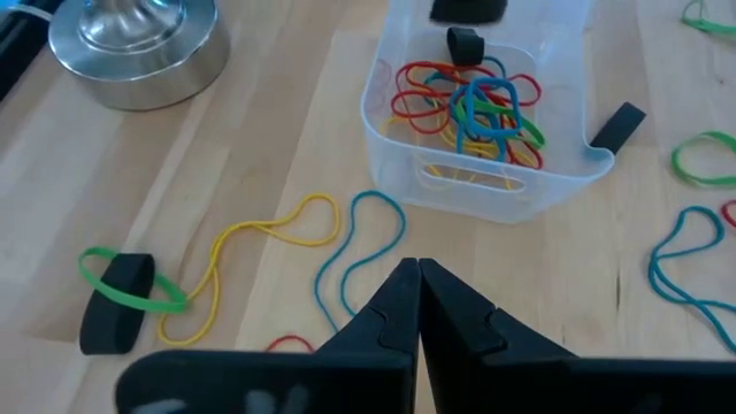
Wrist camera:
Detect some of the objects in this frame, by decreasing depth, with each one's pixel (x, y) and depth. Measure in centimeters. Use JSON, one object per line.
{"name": "clear plastic bin", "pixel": [543, 39], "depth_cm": 34.2}
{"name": "black velcro strap", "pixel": [466, 48], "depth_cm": 29.3}
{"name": "green rubber band", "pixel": [537, 139], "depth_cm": 29.0}
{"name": "black velcro strap", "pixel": [628, 117], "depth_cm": 28.8}
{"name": "blue rubber band", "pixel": [473, 89], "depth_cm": 28.5}
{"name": "blue rubber band", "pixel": [462, 127], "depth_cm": 28.1}
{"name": "round metal base", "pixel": [127, 54], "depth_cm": 27.3}
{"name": "blue rubber band", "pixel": [659, 282], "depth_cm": 25.0}
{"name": "green rubber band", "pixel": [178, 301], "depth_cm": 23.0}
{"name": "black velcro strap", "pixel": [108, 327], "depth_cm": 21.1}

